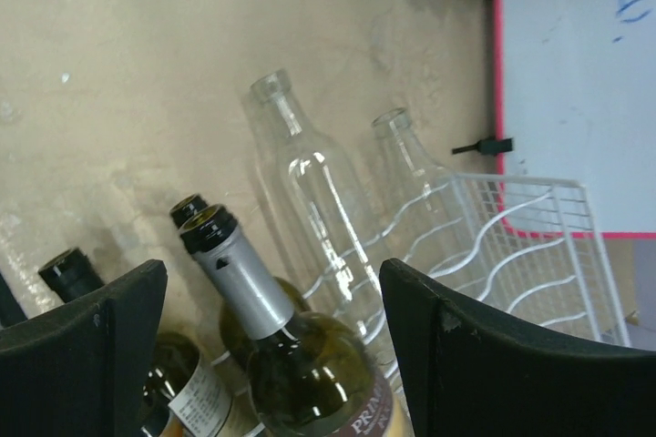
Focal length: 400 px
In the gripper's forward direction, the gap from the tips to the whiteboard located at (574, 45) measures 25.9 cm.
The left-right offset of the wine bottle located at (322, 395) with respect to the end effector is 2.5 cm to the right.
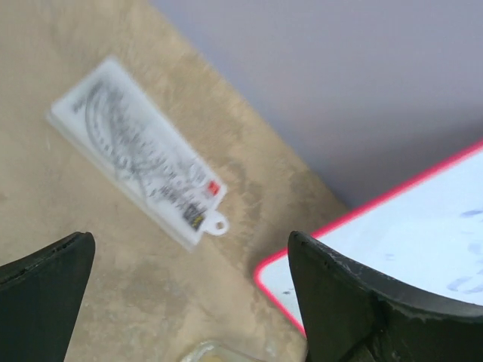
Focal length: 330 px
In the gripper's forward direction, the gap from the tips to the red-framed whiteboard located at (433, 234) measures 9.3 cm.
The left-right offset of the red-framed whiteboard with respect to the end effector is 22.9 cm to the right.
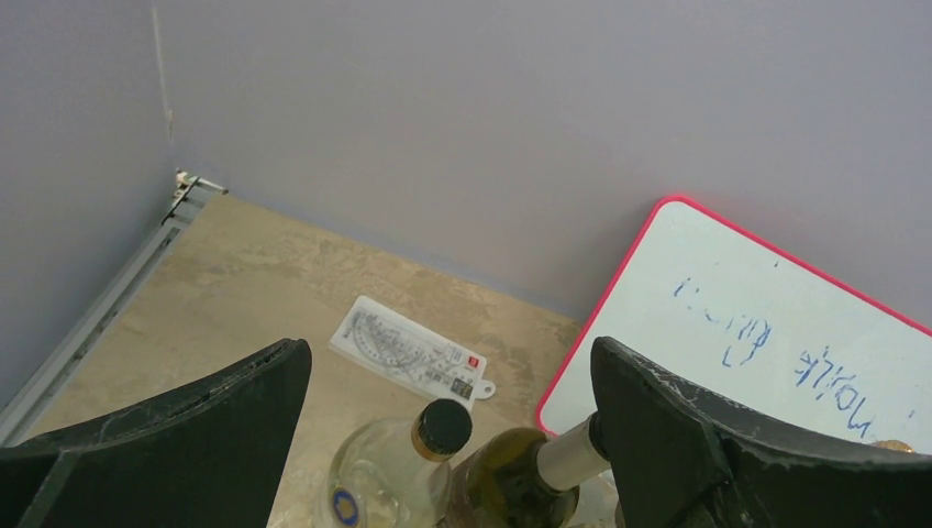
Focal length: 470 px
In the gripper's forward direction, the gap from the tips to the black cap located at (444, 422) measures 2.7 cm.
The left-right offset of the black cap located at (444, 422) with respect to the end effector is 0.7 cm to the left.
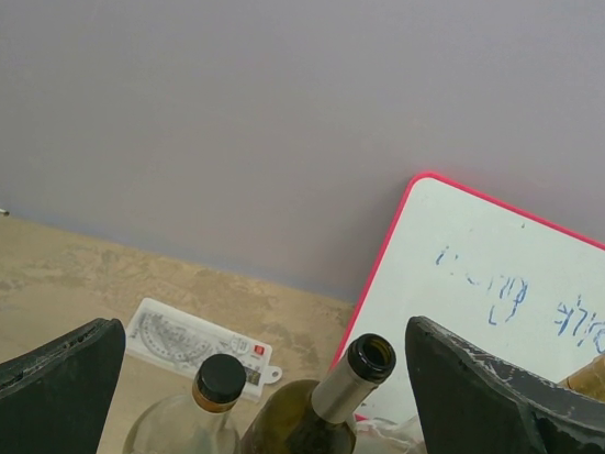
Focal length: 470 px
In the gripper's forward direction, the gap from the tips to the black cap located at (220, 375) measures 4.9 cm.
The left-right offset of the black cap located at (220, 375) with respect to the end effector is 3.1 cm to the left.
